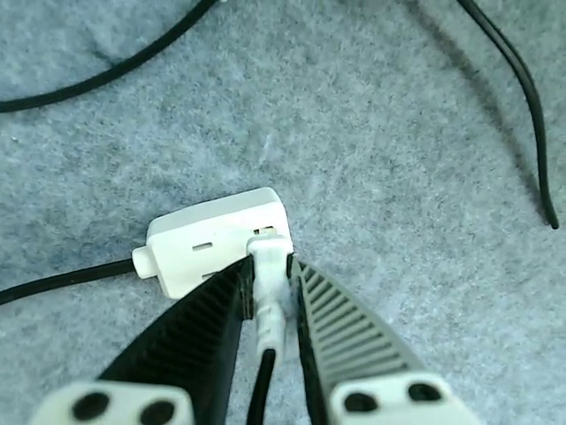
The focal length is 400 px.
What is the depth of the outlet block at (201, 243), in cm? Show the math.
Physical size ≈ 5.6 cm
Edges: (136, 271), (284, 210)
Apparent size = √((284 − 136)² + (271 − 210)²) = 160 px
Distance from the camera = focal length × physical size ÷ apparent size = 400 × 5.6 ÷ 160 = 14.0 cm
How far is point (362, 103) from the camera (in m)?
0.147
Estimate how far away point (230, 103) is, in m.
0.138
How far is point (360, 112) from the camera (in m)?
0.148
